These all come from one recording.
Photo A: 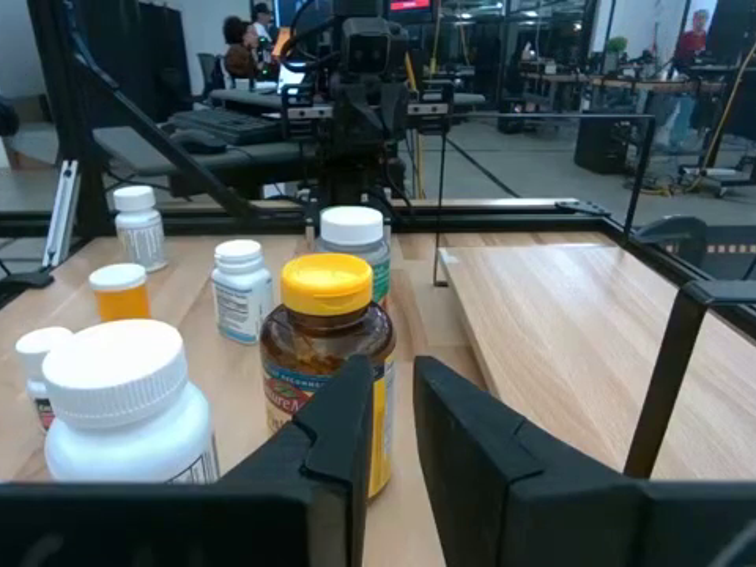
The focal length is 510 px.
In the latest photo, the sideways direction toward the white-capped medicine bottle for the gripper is left.
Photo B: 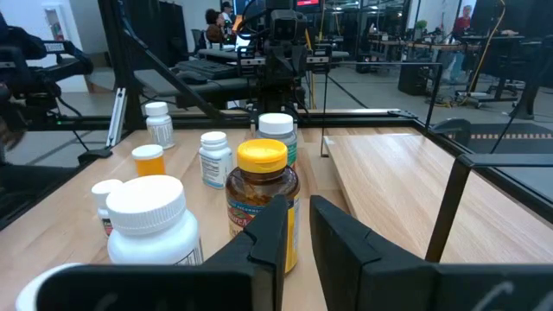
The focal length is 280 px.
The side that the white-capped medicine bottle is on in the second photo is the left.
